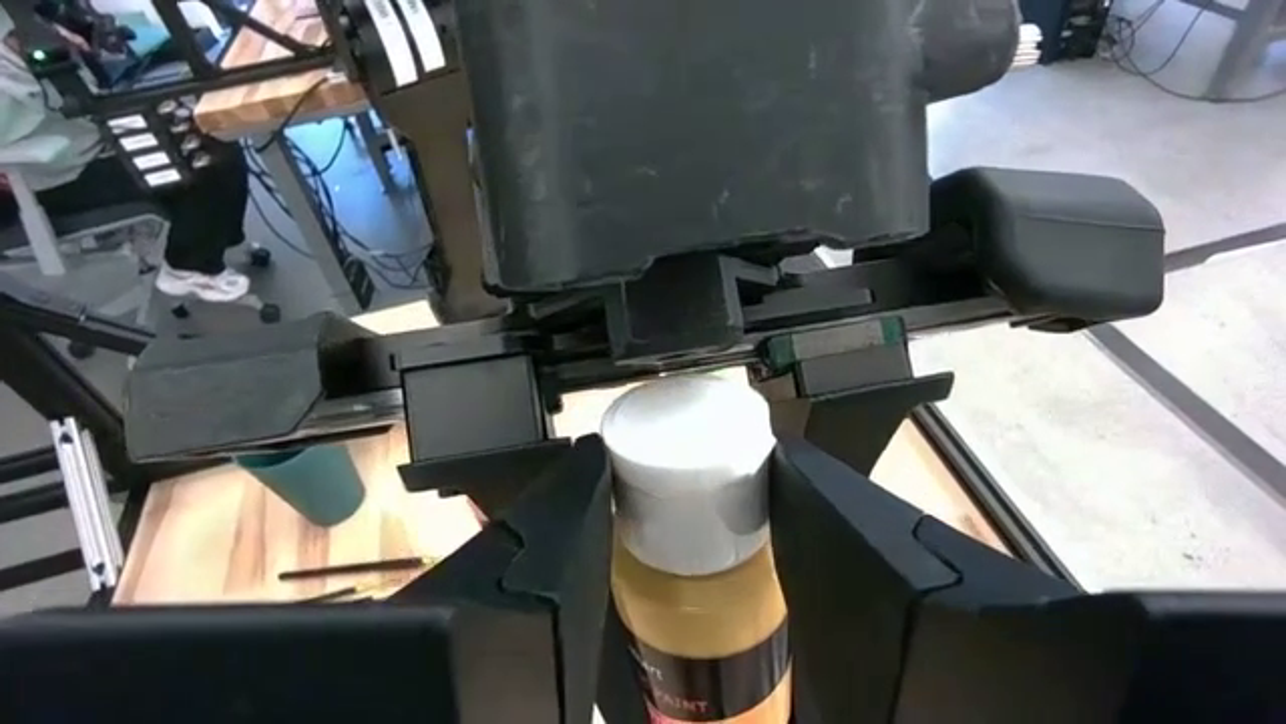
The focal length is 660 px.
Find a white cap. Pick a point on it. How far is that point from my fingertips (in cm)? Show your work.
Where the fingertips would meet: pixel (704, 472), depth ≈ 10.9 cm
White cap: pixel (690, 441), depth ≈ 9.9 cm
Forward = object depth - fingertip depth = 9.9 - 10.9 = -1.0 cm
Right of the fingertips ≈ -0.3 cm
Down from the fingertips ≈ -0.6 cm
Distance = √(forward² + right² + down²) = √((-1.0)² + (-0.3)² + (-0.6)²) = 1.2 cm
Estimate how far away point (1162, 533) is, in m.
1.380
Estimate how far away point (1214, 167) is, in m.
2.319
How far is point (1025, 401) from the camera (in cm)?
167.4
